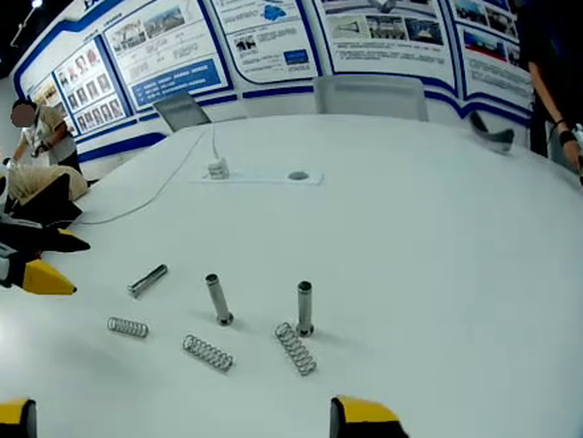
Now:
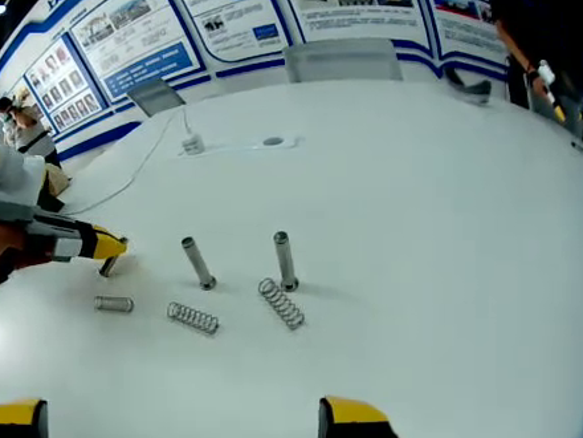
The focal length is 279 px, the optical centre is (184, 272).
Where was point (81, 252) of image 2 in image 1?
moved
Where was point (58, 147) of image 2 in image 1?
[79, 149]
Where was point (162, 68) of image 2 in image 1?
[190, 82]
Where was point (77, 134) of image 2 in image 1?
[99, 138]
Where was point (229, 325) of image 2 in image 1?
[243, 364]
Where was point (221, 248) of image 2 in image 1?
[241, 284]
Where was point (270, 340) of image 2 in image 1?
[282, 383]
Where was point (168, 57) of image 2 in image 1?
[198, 72]
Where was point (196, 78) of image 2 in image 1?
[223, 97]
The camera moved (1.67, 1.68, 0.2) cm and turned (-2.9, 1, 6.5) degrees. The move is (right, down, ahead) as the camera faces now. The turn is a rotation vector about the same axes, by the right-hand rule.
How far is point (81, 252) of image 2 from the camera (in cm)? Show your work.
Same point in image 1: it moved, so can't triangulate
Depth ≈ 29.2 cm
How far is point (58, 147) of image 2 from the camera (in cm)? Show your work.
Same point in image 1: (79, 149)
Lens distortion: too large to triangulate
Depth ≈ 343.7 cm
